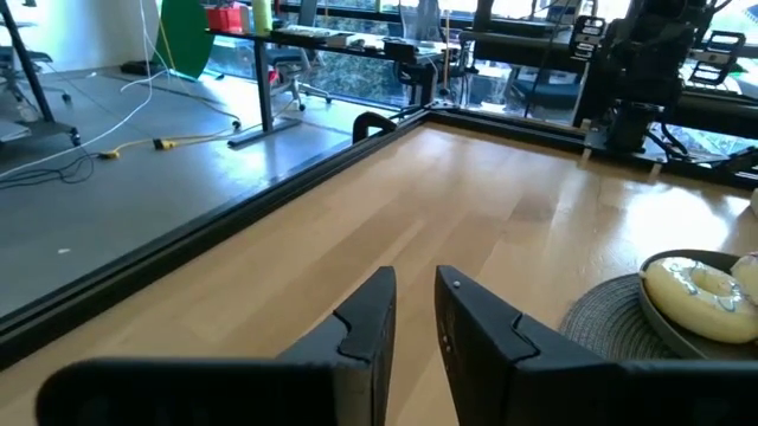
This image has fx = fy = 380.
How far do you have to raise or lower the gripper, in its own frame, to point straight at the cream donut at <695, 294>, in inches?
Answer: Target offset 4.1 inches down.
